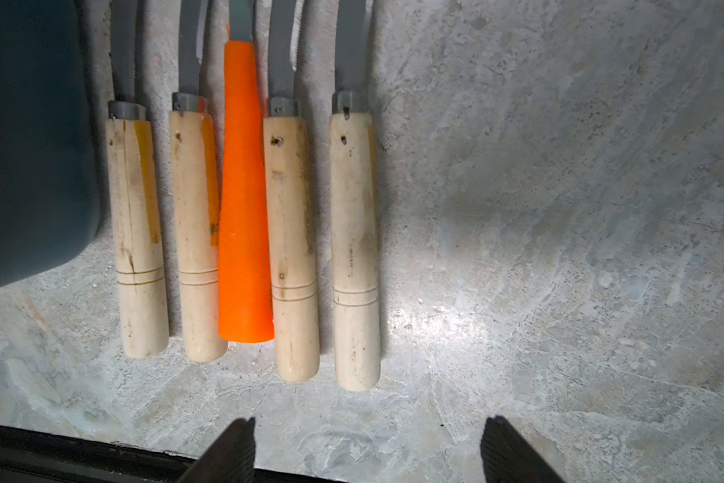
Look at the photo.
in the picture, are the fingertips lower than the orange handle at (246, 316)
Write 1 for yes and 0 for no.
1.
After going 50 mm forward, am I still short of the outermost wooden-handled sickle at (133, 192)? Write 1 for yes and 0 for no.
1
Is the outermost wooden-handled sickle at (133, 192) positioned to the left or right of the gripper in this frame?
I'd say left.
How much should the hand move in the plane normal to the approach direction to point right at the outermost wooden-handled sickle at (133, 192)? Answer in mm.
The gripper should go 124 mm to the left and 32 mm up.
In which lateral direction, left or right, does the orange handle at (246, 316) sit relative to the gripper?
Left!
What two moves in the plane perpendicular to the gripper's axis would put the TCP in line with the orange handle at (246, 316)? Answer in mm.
The in-plane displacement from the gripper axis to the orange handle at (246, 316) amounts to 62 mm to the left and 22 mm down.
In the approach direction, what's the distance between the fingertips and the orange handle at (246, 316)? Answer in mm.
The orange handle at (246, 316): 79 mm.
